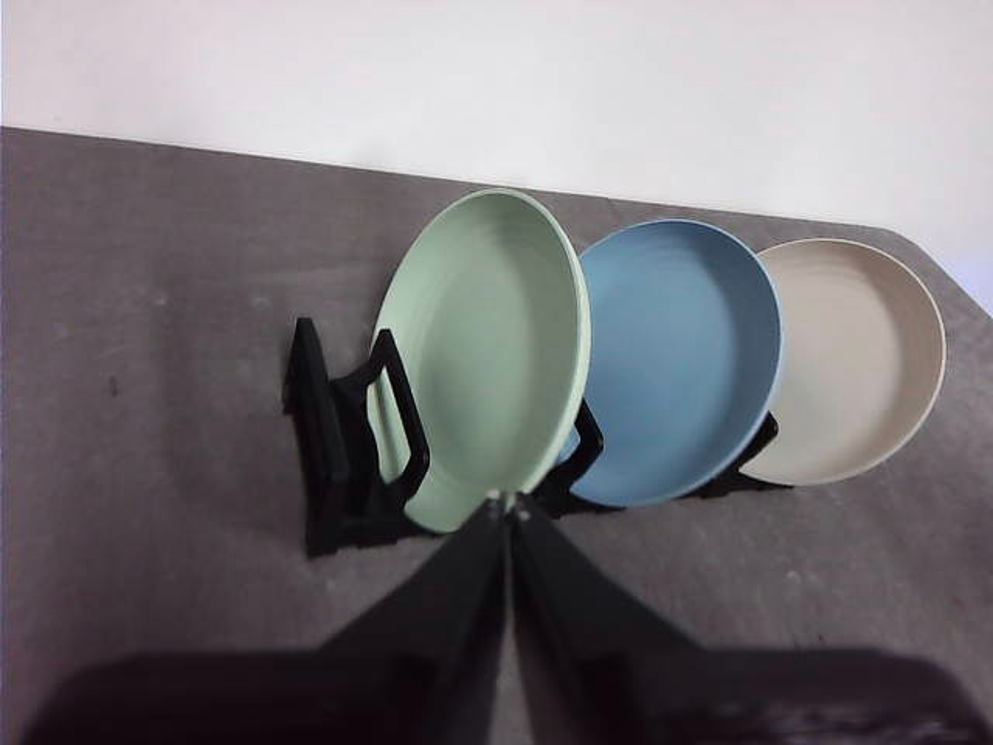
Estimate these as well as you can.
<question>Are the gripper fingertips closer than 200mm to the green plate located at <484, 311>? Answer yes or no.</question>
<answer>No</answer>
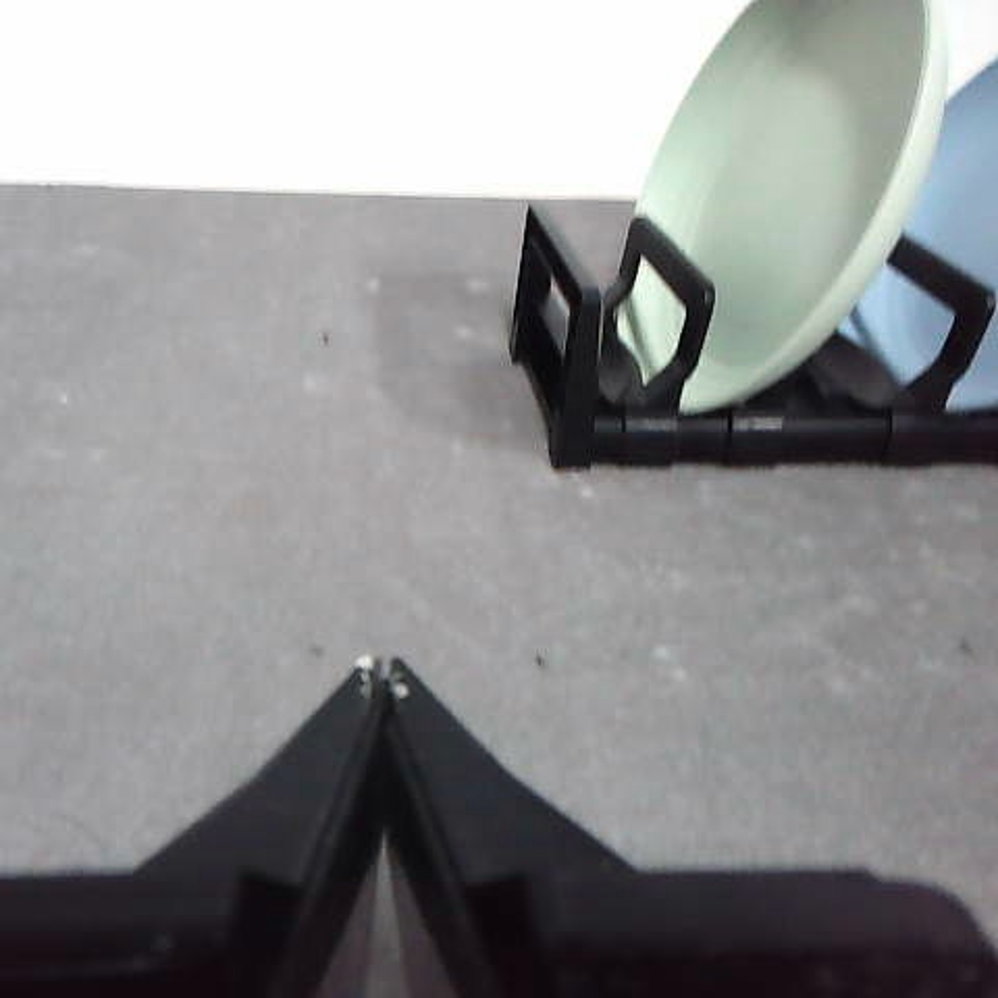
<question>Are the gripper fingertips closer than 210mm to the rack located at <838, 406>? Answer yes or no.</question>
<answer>No</answer>
